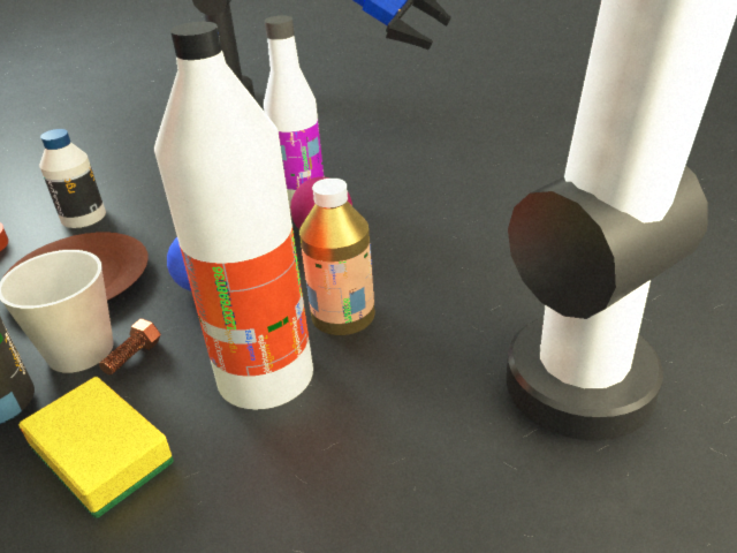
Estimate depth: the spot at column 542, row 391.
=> 54.6 cm
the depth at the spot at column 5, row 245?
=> 83.9 cm
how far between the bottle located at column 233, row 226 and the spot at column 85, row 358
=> 25.5 cm
